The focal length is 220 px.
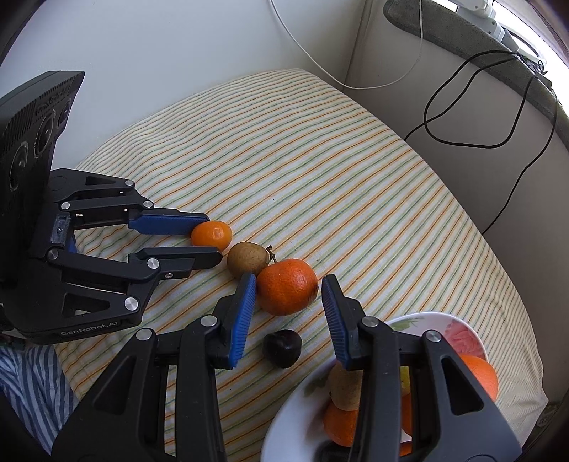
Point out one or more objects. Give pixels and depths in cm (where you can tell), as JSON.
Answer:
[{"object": "larger orange", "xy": [286, 286], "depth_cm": 11.1}, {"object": "dark plum", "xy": [282, 347], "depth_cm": 10.8}, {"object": "white plate", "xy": [295, 419]}]

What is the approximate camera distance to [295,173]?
7.29 inches

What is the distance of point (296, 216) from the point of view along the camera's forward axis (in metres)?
0.17

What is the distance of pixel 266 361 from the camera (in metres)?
0.12

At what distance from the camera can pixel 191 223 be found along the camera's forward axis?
0.14 m

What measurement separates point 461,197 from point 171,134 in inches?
16.95

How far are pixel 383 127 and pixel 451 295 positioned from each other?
199 mm

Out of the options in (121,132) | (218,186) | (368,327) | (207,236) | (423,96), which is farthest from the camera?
(423,96)

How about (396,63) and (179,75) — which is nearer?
(179,75)

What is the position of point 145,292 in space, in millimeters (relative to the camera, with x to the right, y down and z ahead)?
(-69, 33, 88)

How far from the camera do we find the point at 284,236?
158 mm

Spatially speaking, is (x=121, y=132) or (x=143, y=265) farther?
(x=121, y=132)

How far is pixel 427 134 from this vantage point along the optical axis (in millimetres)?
279

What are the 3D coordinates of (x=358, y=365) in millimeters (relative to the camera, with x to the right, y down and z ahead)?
(26, 50, 62)

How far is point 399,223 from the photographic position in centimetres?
17.0

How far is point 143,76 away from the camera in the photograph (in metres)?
0.17

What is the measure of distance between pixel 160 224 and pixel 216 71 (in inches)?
9.13
